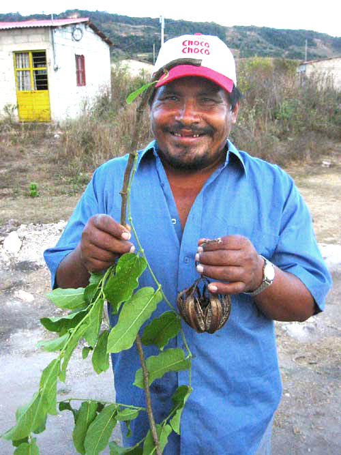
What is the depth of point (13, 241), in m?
5.363
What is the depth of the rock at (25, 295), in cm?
440.2
